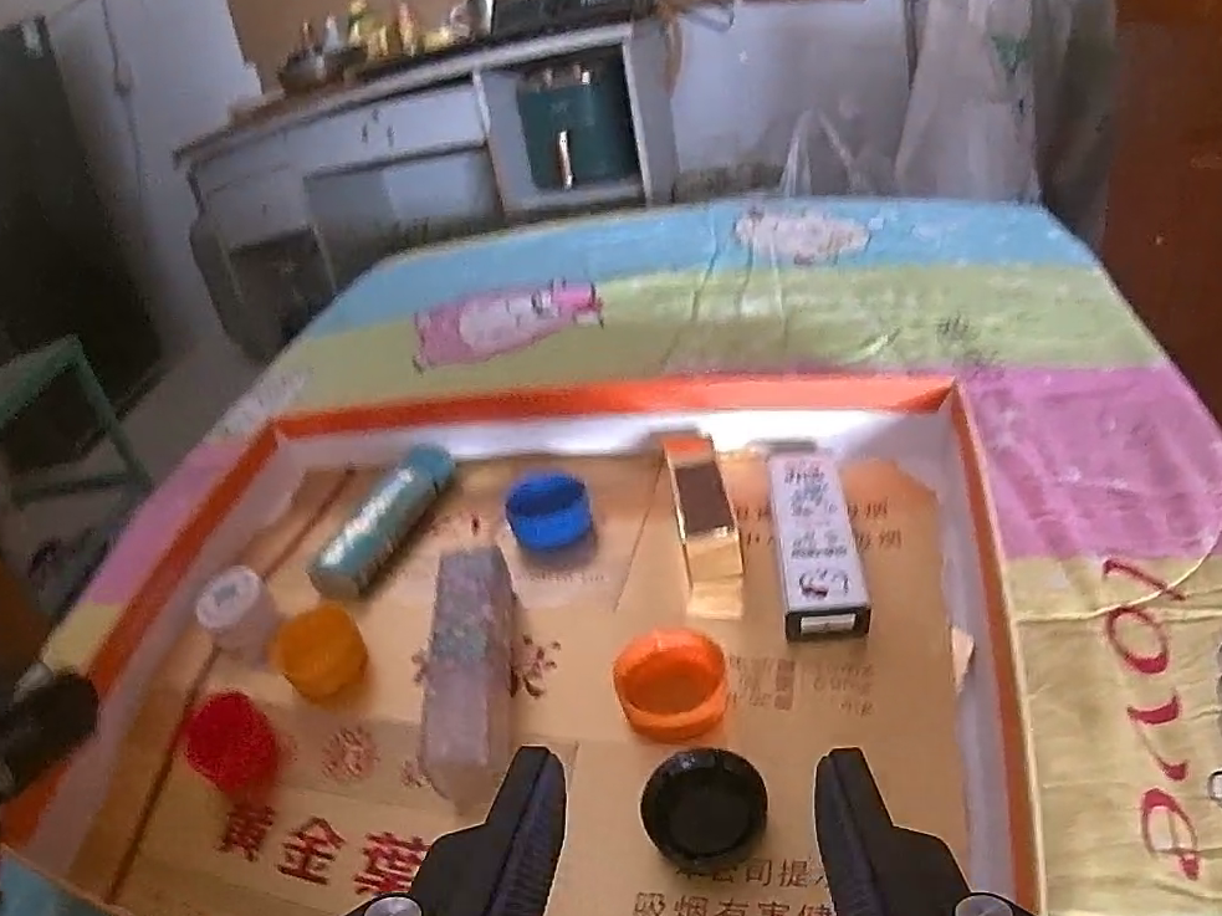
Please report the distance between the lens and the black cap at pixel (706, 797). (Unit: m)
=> 0.177 m
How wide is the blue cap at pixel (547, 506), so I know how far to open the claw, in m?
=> 0.030 m
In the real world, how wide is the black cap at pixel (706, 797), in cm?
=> 2.9 cm
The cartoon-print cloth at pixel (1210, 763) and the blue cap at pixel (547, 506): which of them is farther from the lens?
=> the blue cap
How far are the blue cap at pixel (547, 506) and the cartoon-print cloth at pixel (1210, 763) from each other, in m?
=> 0.229 m
